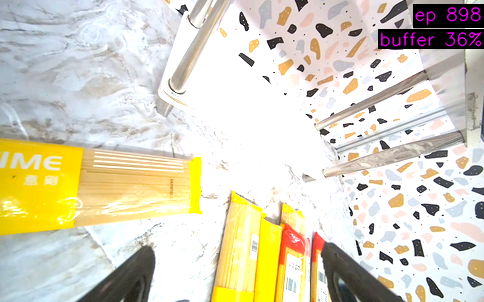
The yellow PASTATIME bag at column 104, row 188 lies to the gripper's left.
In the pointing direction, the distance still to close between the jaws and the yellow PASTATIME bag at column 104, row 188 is 0.103 m.
